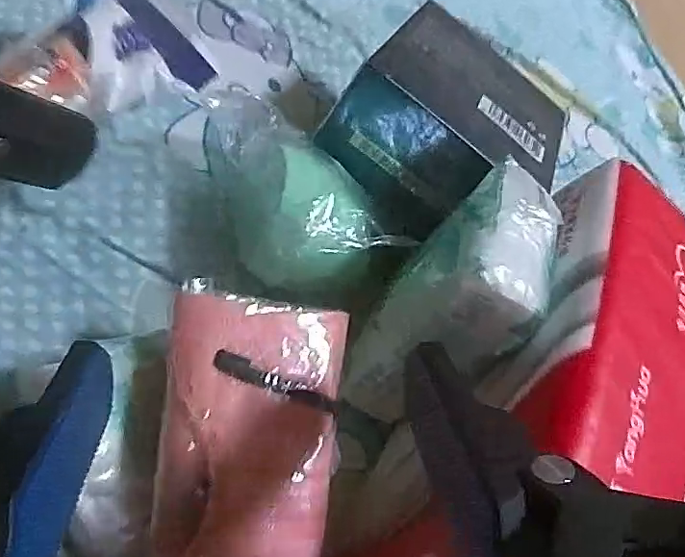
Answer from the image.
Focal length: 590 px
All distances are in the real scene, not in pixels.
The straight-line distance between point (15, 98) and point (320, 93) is 17 cm.
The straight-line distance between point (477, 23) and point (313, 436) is 29 cm.
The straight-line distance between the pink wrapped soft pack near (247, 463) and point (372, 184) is 10 cm.
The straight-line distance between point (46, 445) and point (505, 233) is 11 cm.
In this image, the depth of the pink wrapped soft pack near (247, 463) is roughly 13 cm.
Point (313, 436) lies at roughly 14 cm from the camera.
